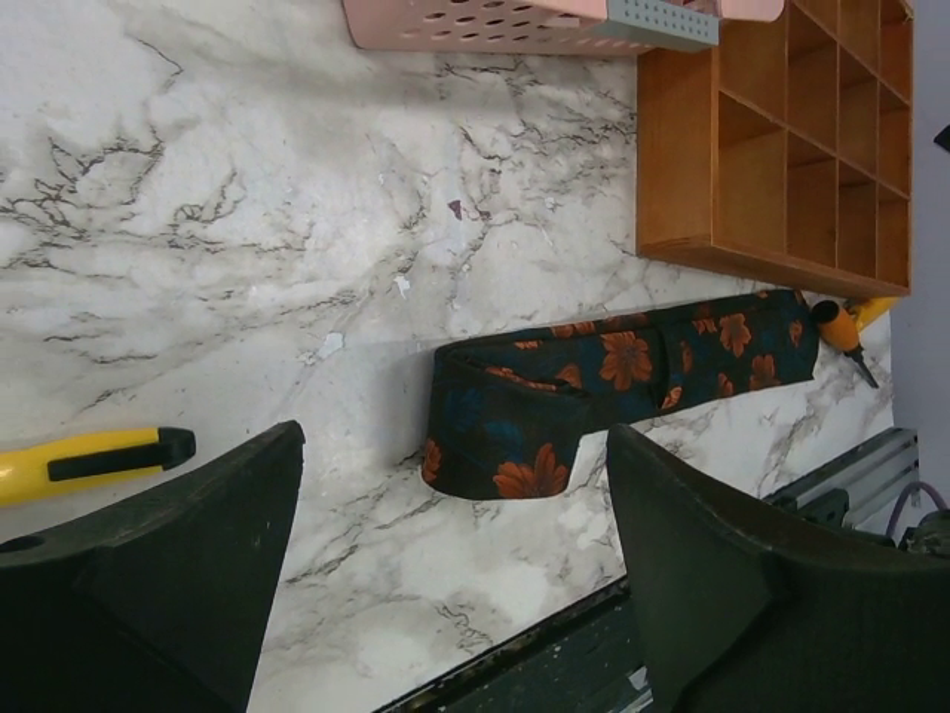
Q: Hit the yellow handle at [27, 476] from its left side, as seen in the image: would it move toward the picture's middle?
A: yes
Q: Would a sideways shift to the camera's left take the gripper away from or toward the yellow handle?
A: toward
